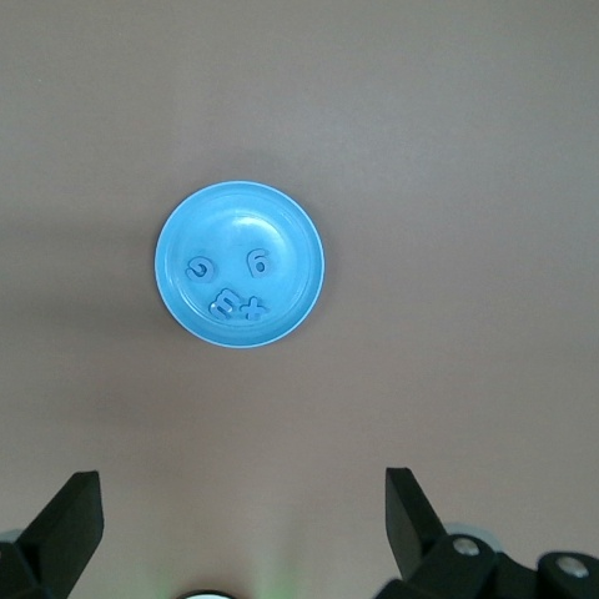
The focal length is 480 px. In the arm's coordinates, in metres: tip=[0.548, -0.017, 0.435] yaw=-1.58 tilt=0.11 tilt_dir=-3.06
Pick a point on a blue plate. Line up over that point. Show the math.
Blue plate: at (240, 256)
Spot straight below the gripper: (258, 271)
Offset right in the picture ~ -0.020 m
Offset up in the picture ~ 0.018 m
Picture right, in the arm's axes = (cos(yaw), sin(yaw)) = (cos(-1.58), sin(-1.58)) = (-0.009, -1.000)
Picture up, in the arm's axes = (-sin(yaw), cos(yaw)) = (1.000, -0.009)
Move = offset right * picture right + offset up * picture up = -0.020 * (-0.009, -1.000) + 0.018 * (1.000, -0.009) = (0.018, 0.020) m
New position = tip + move = (0.548, -0.017) + (0.018, 0.020) = (0.566, 0.003) m
Distance to move = sqrt(0.018**2 + 0.020**2) = 0.027 m
Lined up before the move (within 0.02 m)? 0.027 >= 0.02, so no
